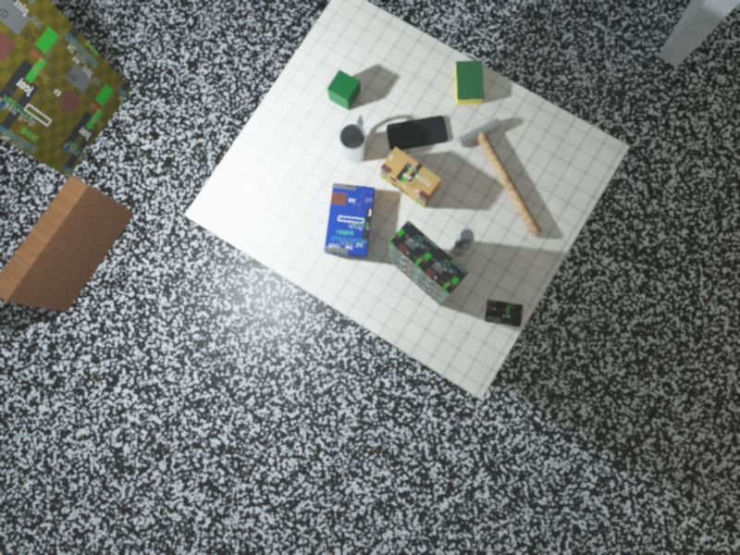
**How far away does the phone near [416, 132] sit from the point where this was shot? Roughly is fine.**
1.4 meters

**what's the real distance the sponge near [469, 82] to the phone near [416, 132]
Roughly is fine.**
0.2 meters

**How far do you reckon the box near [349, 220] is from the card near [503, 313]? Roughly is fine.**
0.4 meters

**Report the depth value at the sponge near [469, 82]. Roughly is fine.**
1.4 meters

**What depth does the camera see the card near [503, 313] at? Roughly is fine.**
1.4 meters

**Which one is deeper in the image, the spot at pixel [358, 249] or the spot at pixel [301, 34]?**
The spot at pixel [301, 34]

